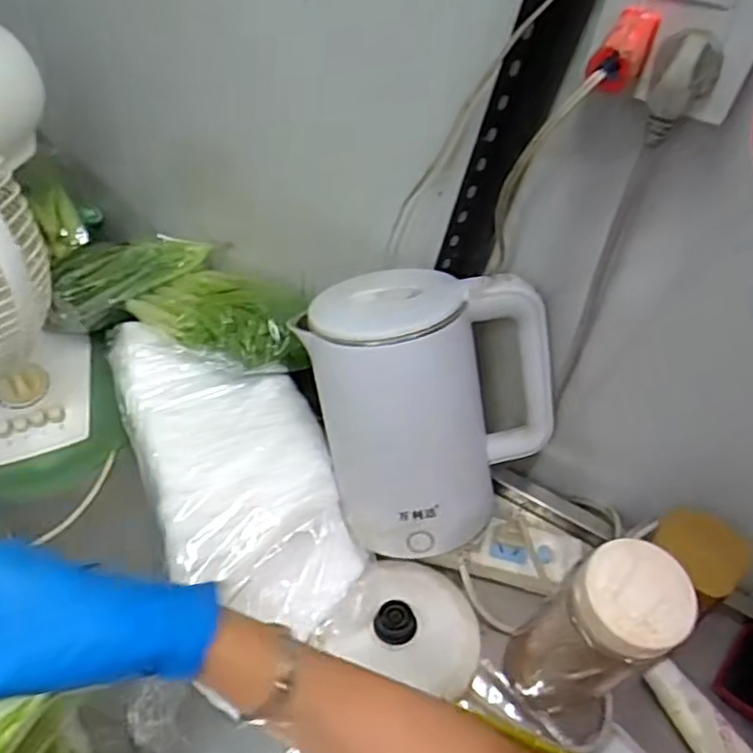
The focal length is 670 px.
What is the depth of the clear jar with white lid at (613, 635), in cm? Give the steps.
Edges: (520, 693), (678, 562)
True span ≈ 15.2 cm
Span in the image = √((678 - 520)² + (693 - 562)²) = 205 px
Depth = focal length · true span / span in the image = 670 · 15.2 / 205 = 49.7 cm
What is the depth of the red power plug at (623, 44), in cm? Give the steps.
Edges: (654, 10), (600, 90)
True span ≈ 5.1 cm
Span in the image = √((654 - 600)² + (90 - 10)²) = 97 px
Depth = focal length · true span / span in the image = 670 · 5.1 / 97 = 35.2 cm
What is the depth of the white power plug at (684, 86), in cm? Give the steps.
Edges: (684, 30), (656, 146)
True span ≈ 6.5 cm
Span in the image = √((684 - 656)² + (146 - 30)²) = 119 px
Depth = focal length · true span / span in the image = 670 · 6.5 / 119 = 36.6 cm
